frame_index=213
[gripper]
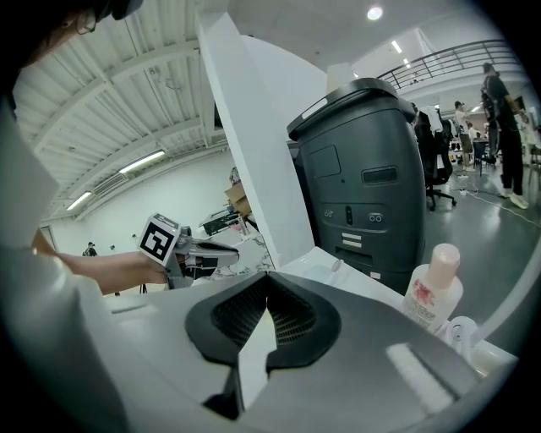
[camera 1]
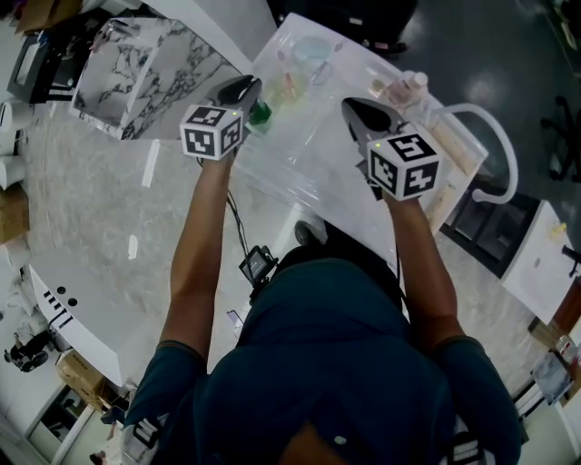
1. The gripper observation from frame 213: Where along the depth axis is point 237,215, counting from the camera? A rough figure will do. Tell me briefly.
Close to 1.7 m.
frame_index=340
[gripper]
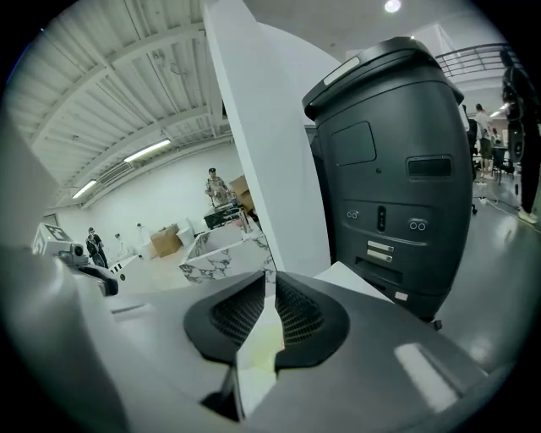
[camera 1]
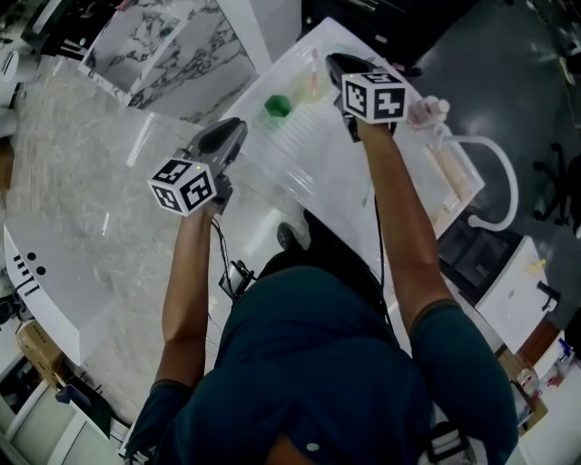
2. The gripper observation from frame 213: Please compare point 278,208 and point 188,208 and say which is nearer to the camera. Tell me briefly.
It's point 278,208.
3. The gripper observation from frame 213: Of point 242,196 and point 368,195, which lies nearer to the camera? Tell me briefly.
Pretty sure it's point 368,195.
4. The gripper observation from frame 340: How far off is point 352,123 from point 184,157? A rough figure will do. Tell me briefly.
They're about 4.4 m apart.
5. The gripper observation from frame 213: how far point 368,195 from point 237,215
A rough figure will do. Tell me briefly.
Approximately 1.6 m.
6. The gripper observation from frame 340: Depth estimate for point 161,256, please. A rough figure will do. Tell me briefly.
Looks like 2.9 m.
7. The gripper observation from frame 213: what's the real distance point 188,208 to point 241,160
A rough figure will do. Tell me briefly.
It's about 3.9 m.
